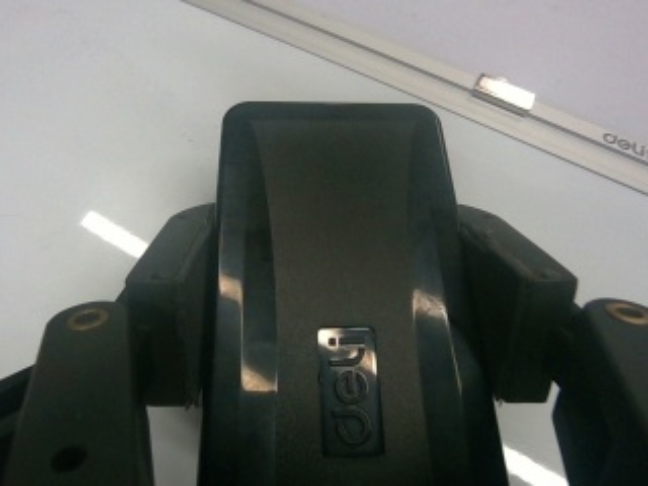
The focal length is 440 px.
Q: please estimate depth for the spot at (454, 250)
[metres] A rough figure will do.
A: 0.09 m
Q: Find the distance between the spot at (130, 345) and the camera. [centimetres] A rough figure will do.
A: 6 cm
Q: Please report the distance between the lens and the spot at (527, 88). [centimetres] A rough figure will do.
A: 16 cm
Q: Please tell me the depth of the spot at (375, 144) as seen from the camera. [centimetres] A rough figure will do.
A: 9 cm
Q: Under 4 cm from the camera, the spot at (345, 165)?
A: no
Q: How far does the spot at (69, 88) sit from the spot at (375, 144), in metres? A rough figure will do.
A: 0.10 m
